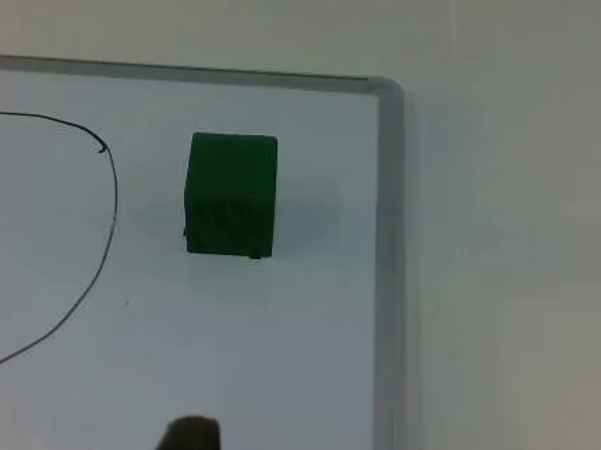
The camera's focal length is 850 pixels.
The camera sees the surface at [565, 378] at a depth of 44cm.
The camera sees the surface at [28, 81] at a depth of 59cm.
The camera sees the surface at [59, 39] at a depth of 63cm.
